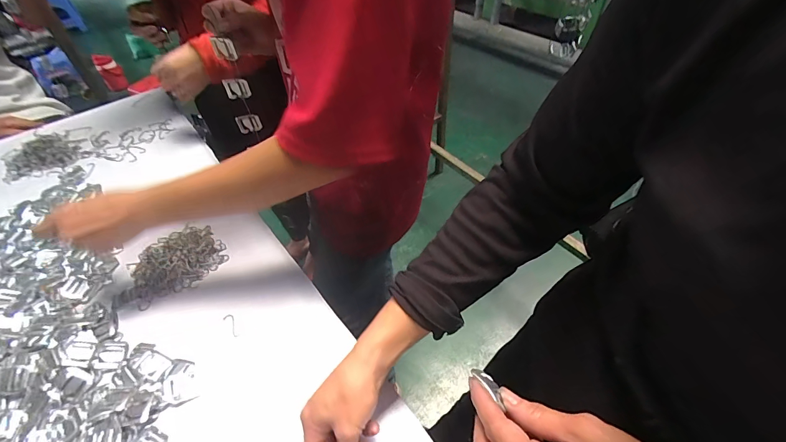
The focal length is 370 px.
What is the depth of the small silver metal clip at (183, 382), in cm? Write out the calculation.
Endpoints: (179, 359), (179, 405)
Actual size ~ 5.3 cm
Apparent size = 405 - 359 = 46 px
Distance = focal length * actual size / apparent size = 370 * 5.3 / 46 = 42.6 cm
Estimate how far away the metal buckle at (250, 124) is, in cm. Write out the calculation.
Endpoints: (237, 126), (260, 120)
Actual size ~ 3.8 cm
Apparent size = sqrt((260 - 237)**2 + (126 - 120)**2) = 24 px
Distance = focal length * actual size / apparent size = 370 * 3.8 / 24 = 58.6 cm
